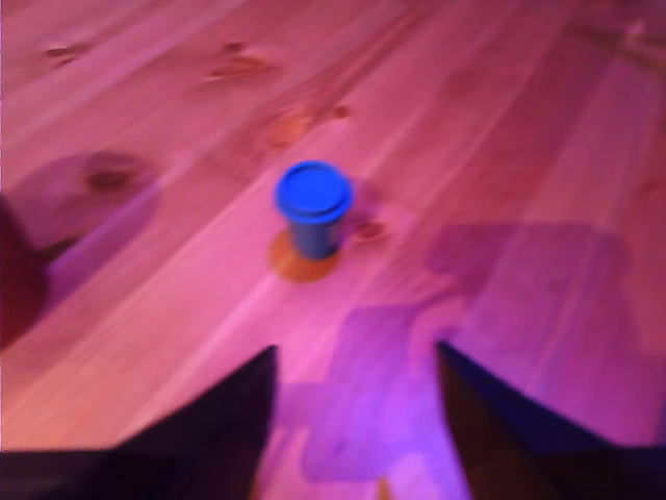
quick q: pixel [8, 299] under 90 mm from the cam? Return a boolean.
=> False
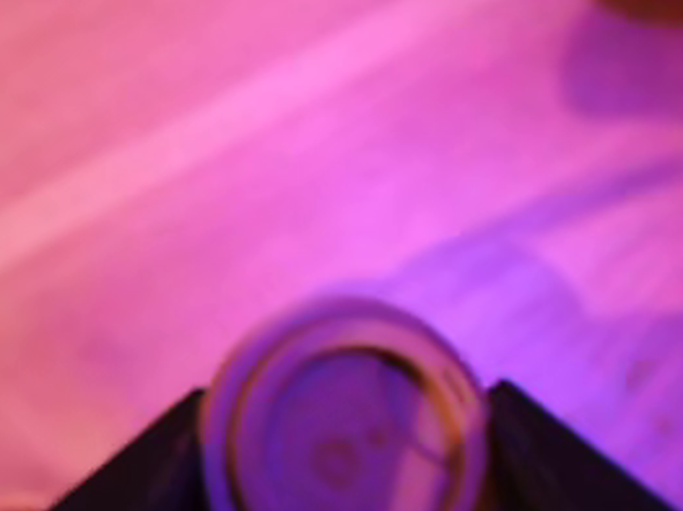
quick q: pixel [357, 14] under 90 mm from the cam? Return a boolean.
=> False
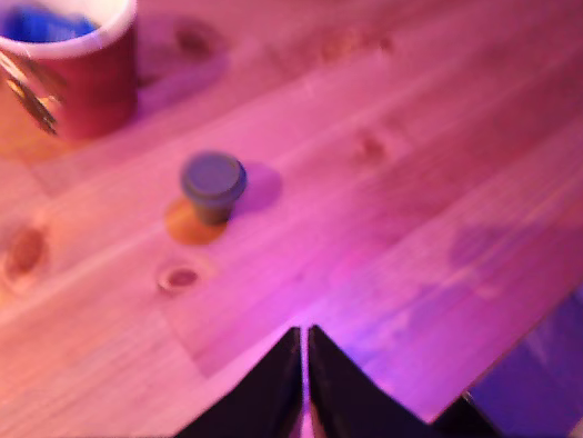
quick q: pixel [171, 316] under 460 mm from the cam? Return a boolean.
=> True
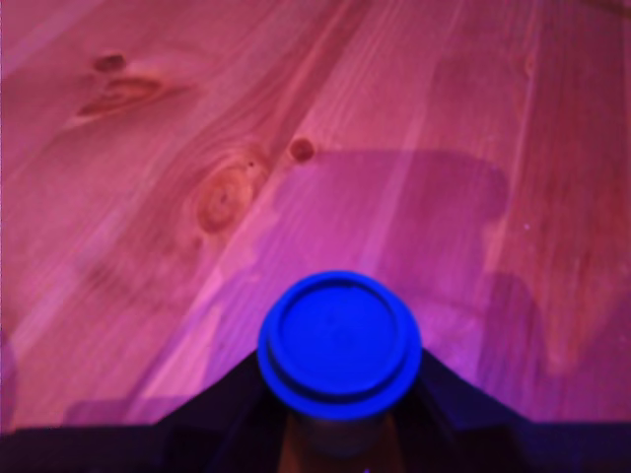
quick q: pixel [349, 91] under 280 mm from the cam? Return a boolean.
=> True
